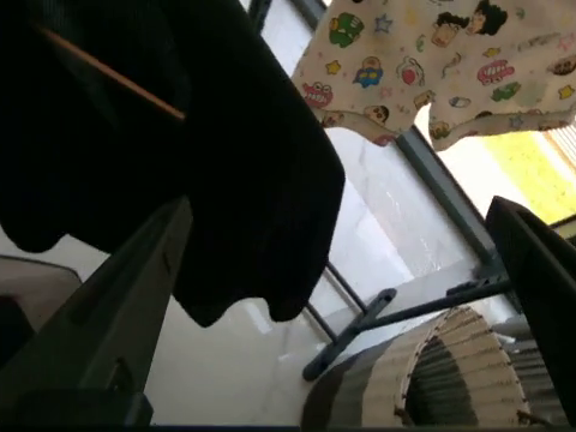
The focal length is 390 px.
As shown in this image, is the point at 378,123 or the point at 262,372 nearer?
the point at 378,123

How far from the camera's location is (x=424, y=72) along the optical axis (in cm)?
60.2

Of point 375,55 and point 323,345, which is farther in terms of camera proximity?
point 323,345

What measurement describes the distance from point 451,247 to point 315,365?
75.1cm

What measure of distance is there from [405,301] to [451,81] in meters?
0.89

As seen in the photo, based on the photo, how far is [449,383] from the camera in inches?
36.32

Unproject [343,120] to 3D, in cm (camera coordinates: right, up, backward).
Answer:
(10.2, 17.2, -69.6)

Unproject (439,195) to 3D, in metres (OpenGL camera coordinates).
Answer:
(0.622, 0.086, -1.552)

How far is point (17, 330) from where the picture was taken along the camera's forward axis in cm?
73.2

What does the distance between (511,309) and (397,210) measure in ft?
1.95

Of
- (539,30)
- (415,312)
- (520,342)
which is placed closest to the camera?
(539,30)

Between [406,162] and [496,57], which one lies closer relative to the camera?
[496,57]

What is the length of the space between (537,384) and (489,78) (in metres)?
1.10

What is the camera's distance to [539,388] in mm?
1208

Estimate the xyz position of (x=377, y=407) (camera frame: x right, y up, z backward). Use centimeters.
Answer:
(17.3, -36.9, -73.4)

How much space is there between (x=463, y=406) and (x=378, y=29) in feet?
2.77

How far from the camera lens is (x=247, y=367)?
1.05m

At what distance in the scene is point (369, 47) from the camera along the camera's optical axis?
1.855ft

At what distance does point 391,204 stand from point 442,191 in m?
0.25

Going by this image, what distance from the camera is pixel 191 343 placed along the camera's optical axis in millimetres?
1020

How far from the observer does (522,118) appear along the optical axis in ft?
2.23

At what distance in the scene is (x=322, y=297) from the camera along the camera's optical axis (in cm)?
118.9

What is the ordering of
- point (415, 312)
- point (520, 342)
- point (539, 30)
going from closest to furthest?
point (539, 30) → point (415, 312) → point (520, 342)
